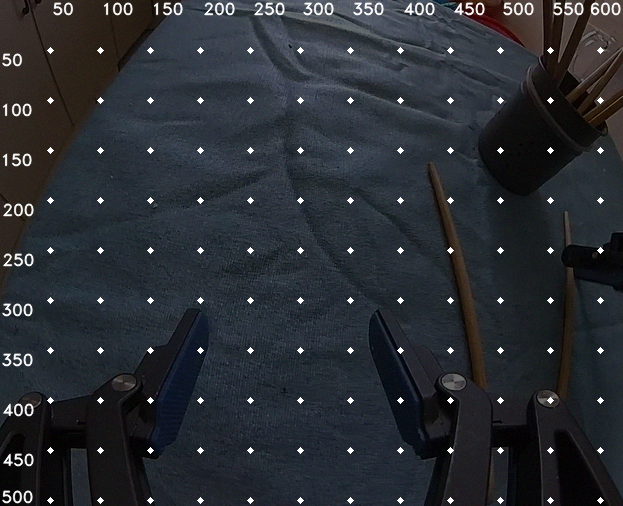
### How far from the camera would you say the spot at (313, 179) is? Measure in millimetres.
209 millimeters

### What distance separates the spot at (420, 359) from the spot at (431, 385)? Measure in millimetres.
13 millimeters

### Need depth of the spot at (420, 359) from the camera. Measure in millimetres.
92 millimeters

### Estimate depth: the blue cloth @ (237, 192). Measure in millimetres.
193 millimeters

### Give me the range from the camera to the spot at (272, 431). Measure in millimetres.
146 millimeters

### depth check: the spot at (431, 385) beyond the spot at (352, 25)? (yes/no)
No

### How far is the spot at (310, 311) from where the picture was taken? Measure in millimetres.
176 millimeters

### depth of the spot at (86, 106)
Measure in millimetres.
960 millimeters

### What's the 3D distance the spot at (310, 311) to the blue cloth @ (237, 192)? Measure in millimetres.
80 millimeters

